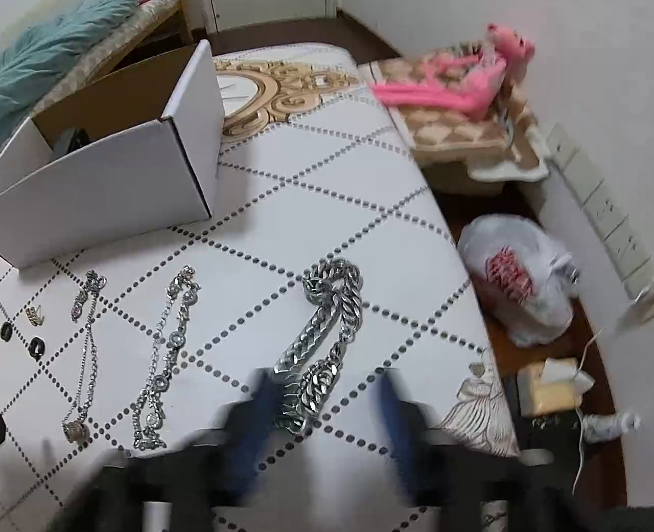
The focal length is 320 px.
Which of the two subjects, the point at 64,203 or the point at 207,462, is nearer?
the point at 207,462

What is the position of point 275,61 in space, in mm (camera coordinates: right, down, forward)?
(-56, -231, 296)

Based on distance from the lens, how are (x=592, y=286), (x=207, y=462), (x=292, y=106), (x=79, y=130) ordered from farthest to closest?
(x=592, y=286) > (x=292, y=106) > (x=79, y=130) > (x=207, y=462)

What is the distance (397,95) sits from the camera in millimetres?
649

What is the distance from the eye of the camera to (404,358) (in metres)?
0.130

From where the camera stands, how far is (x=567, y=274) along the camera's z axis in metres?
0.472

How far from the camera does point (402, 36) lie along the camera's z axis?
1.102m

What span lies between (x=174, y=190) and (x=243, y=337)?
0.084m

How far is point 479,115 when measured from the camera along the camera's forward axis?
2.104ft

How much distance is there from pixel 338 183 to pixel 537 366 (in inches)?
20.97

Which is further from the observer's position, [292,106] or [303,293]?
[292,106]

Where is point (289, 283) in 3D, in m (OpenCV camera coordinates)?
(-0.018, 0.008, 0.150)

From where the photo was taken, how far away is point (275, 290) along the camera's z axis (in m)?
0.148

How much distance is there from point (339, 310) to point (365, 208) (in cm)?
6.4

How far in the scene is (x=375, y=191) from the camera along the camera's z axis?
181 mm

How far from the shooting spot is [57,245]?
6.04 inches

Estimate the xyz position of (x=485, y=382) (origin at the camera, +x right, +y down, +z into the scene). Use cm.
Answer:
(7.2, 5.1, 12.2)

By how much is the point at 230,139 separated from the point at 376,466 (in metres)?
0.224

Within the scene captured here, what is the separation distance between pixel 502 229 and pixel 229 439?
65.8 cm

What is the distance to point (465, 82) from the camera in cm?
60.9

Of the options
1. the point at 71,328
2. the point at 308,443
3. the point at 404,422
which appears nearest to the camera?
the point at 404,422

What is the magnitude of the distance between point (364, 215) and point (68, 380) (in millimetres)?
190

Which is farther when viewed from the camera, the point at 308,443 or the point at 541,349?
the point at 541,349
